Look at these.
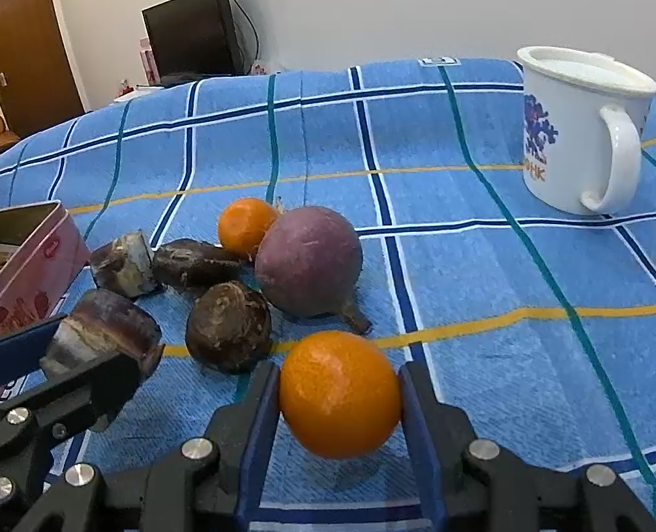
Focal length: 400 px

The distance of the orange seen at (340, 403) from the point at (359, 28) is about 145 centimetres.
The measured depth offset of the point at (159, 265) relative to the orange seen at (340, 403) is 9 centimetres.
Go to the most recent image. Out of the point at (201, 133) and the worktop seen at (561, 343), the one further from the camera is the point at (201, 133).
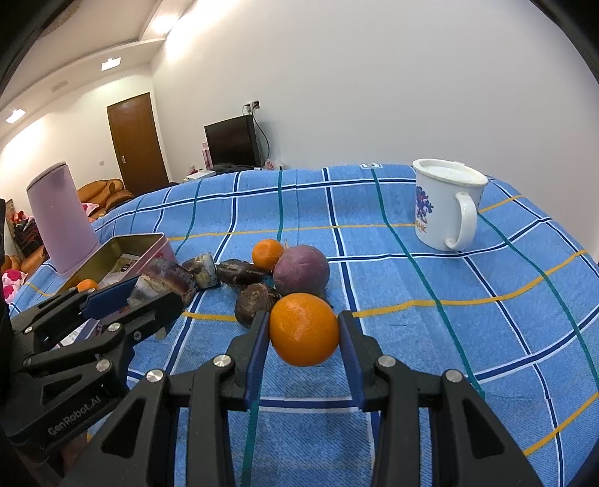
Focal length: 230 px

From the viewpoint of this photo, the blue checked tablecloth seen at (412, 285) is 20 centimetres away.
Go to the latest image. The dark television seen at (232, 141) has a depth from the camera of 172 centimetres.
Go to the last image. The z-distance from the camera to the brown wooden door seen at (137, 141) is 296 centimetres.
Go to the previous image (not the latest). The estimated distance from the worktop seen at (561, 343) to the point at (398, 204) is 14 centimetres.
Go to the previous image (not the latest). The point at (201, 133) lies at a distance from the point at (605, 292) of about 33 centimetres.
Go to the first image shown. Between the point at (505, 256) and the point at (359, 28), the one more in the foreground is the point at (505, 256).
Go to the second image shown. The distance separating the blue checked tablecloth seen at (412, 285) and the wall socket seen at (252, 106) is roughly 189 centimetres.
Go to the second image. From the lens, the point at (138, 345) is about 17 centimetres away.
